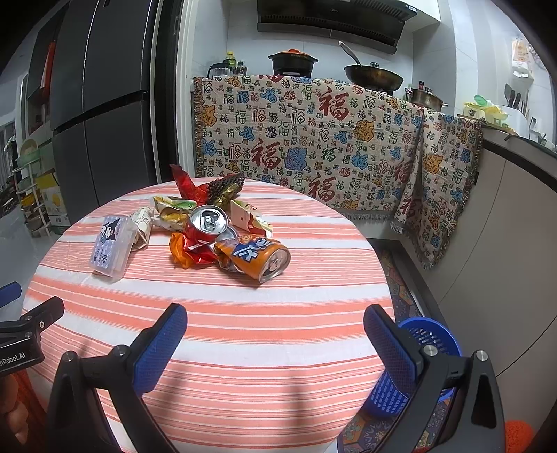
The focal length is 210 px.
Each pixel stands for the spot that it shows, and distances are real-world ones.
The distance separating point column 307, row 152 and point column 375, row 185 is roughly 34.1 centimeters.
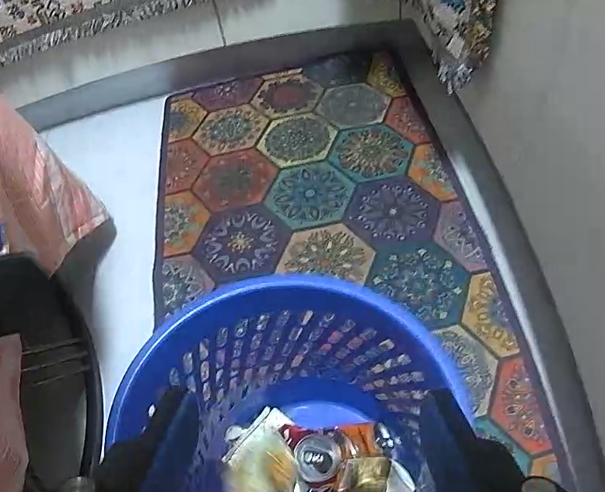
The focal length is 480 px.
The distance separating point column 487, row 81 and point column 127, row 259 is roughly 57.4 centimeters.
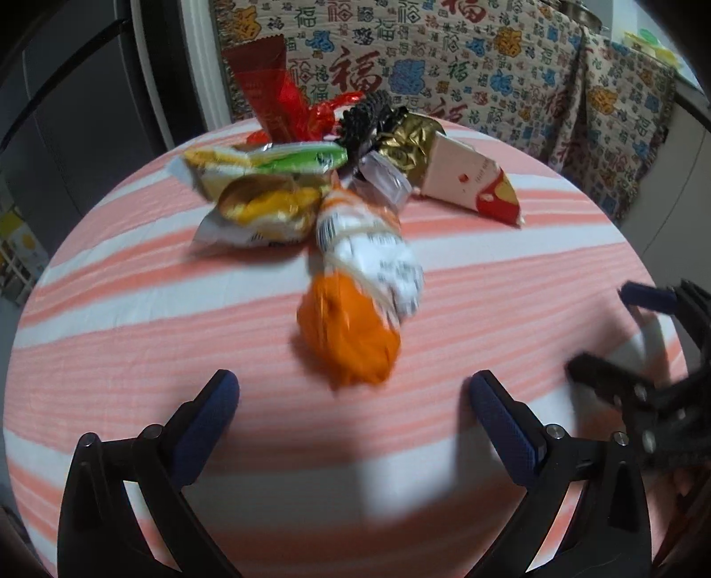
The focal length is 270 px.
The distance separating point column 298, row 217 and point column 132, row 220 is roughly 20.1 centimeters.
